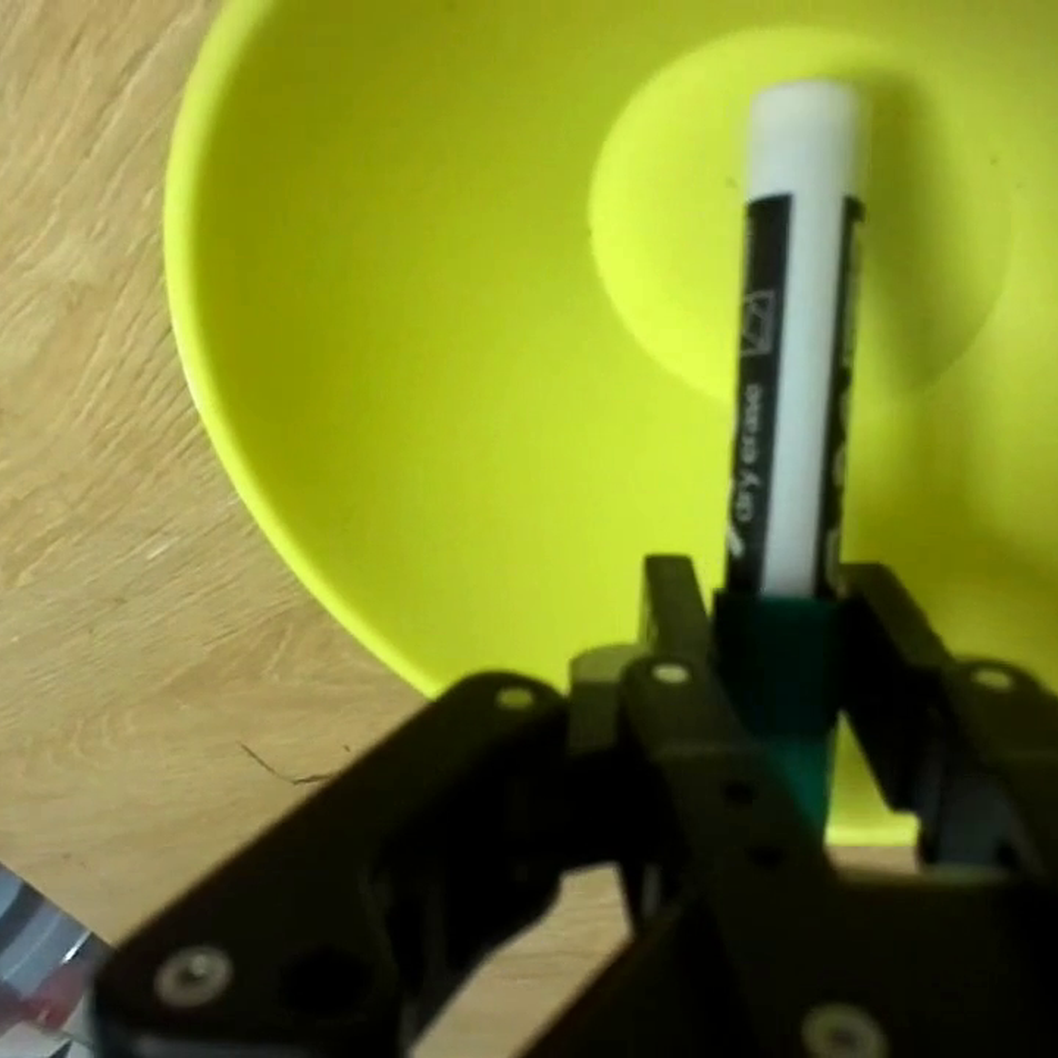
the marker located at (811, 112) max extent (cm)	7.5
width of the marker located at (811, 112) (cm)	1.6
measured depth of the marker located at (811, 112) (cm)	15.6
